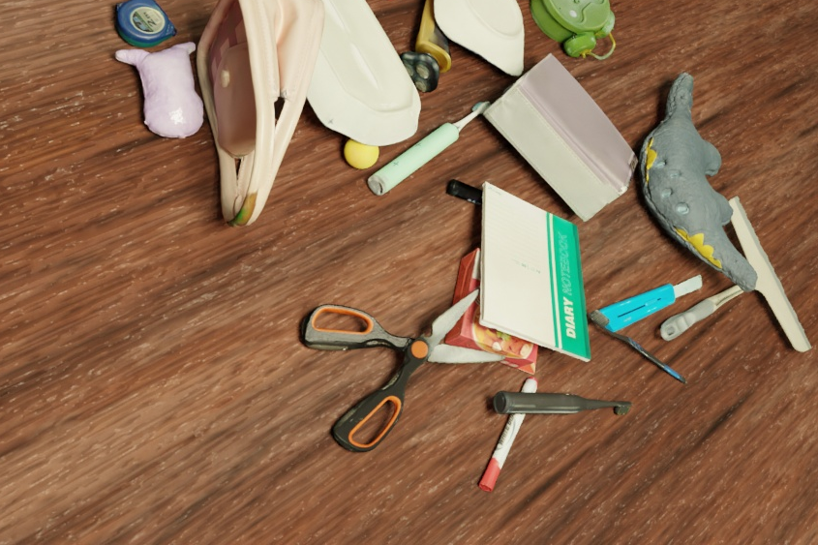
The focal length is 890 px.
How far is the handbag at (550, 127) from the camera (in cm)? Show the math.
Edges: (514, 82), (620, 196)
Real span across the line of sight ~ 20.6 cm
Apparent span = sqrt((620 - 514)**2 + (196 - 82)**2) = 156 px
Depth = focal length * real span / apparent span = 890 * 20.6 / 156 = 117.5 cm
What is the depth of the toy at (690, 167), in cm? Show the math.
Edges: (682, 72), (748, 292)
Real span across the line of sight ~ 32.7 cm
Apparent span = sqrt((748 - 682)**2 + (292 - 72)**2) = 230 px
Depth = focal length * real span / apparent span = 890 * 32.7 / 230 = 126.5 cm
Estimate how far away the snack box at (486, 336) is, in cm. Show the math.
Edges: (464, 255), (533, 373)
Real span across the line of sight ~ 16.3 cm
Apparent span = sqrt((533 - 464)**2 + (373 - 255)**2) = 137 px
Depth = focal length * real span / apparent span = 890 * 16.3 / 137 = 105.9 cm
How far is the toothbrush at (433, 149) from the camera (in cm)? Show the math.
Edges: (370, 189), (489, 103)
Real span across the line of sight ~ 18.3 cm
Apparent span = sqrt((489 - 370)**2 + (189 - 103)**2) = 147 px
Depth = focal length * real span / apparent span = 890 * 18.3 / 147 = 110.8 cm
